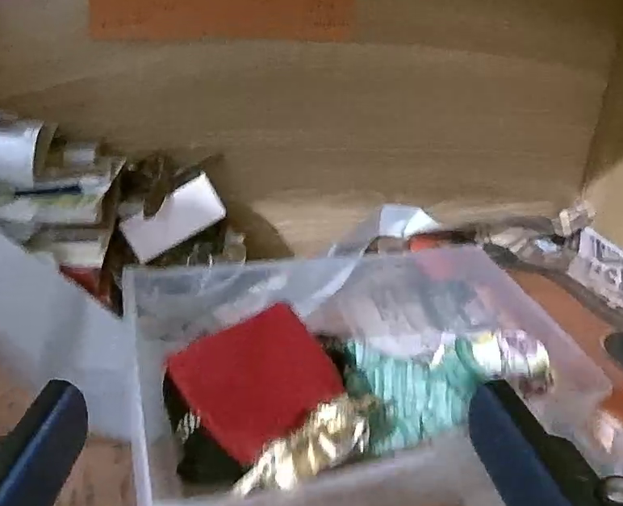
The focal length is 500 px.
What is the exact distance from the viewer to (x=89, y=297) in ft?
0.98

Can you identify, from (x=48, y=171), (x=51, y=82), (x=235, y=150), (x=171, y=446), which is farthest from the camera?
(x=235, y=150)

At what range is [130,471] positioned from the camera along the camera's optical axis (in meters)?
0.25

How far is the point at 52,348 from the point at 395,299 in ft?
0.89

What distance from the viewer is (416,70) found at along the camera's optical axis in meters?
0.41

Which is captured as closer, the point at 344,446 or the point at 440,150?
the point at 344,446

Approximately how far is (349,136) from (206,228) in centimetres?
14.9

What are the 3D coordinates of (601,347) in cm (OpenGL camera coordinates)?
(25.9, -8.3, -38.2)

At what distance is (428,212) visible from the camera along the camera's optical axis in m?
0.50

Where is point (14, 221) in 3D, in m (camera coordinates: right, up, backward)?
(-0.170, 0.018, -0.249)

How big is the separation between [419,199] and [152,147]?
25.9 cm

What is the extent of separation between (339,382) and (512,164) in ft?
1.17

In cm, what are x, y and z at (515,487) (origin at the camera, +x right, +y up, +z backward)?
(4.2, -4.8, -8.8)

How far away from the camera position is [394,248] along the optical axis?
496mm

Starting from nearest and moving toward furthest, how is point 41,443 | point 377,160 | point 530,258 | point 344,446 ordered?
point 41,443 < point 344,446 < point 377,160 < point 530,258

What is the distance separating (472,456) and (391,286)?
20.1 cm

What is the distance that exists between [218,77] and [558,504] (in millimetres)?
365

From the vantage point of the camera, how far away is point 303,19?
1.176 ft

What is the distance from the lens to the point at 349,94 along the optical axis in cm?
40.4

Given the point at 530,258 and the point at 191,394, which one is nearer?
the point at 191,394

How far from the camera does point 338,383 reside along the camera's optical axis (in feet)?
0.79

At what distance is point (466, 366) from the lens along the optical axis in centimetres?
28.9

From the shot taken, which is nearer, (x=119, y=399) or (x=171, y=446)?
(x=171, y=446)
